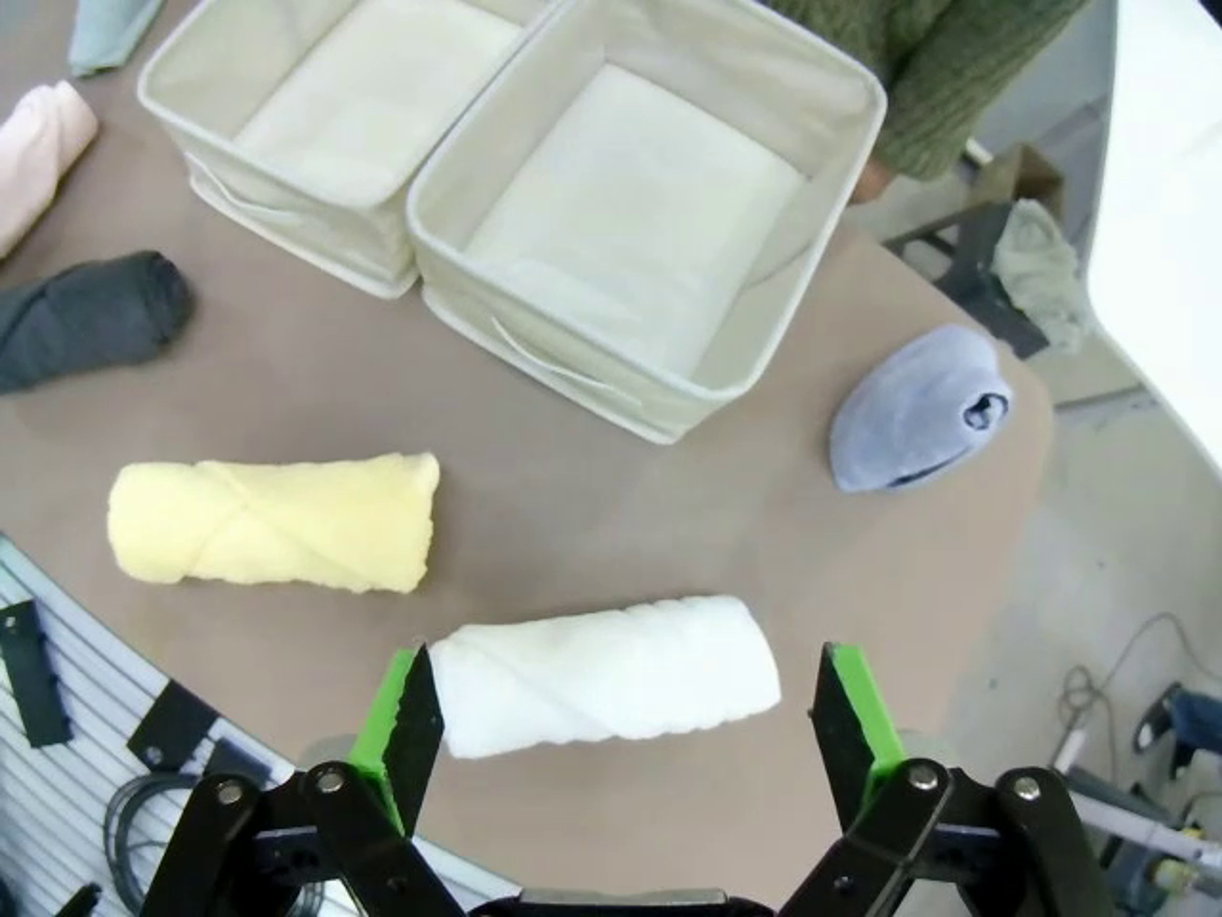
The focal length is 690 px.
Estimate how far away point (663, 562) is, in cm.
49.5
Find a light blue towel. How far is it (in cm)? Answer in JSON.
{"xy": [111, 27], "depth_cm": 40.4}
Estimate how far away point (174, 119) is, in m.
0.324
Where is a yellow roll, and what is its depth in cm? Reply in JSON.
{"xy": [340, 524], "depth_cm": 38.4}
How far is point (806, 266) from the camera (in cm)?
38.1
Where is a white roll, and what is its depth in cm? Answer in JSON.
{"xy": [669, 667], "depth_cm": 41.0}
